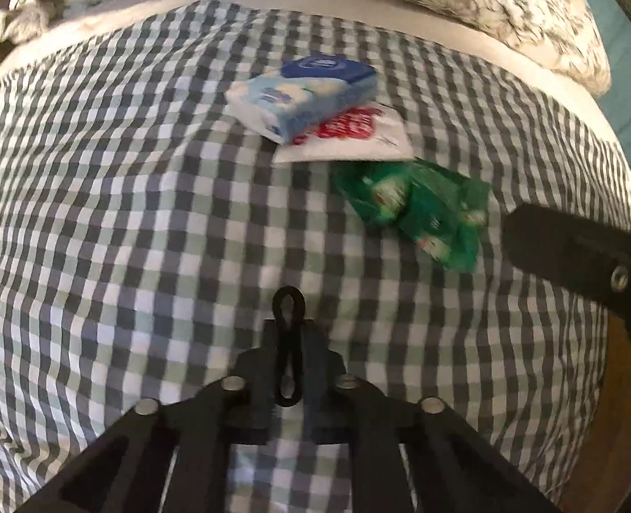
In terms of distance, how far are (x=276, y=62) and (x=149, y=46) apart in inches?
4.51

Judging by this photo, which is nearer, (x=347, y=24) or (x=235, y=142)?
(x=235, y=142)

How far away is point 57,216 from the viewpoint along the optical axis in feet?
0.36

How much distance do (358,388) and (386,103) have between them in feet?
0.52

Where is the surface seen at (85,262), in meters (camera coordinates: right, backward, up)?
(-0.115, -0.107, -0.003)

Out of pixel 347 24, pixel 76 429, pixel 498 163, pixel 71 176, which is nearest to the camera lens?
pixel 76 429

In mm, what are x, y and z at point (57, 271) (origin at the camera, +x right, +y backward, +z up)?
(-136, -102, -8)

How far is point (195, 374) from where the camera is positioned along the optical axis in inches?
4.09

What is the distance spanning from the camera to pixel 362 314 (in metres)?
0.12

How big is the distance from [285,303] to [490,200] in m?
0.14

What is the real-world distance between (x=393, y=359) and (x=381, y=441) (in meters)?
0.07

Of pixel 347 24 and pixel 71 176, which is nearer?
pixel 71 176

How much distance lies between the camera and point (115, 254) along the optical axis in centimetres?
11.1

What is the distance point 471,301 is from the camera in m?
0.13

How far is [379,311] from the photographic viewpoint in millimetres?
123

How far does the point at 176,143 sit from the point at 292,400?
0.14 metres

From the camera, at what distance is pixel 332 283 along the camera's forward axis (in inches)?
4.88

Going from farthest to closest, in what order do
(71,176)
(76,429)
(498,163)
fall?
(498,163)
(71,176)
(76,429)

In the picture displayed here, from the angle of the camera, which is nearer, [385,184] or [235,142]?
[385,184]

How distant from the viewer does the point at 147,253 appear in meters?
0.11

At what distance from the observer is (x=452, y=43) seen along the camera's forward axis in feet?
0.67

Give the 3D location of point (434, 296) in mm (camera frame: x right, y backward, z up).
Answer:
(59, -129, -20)
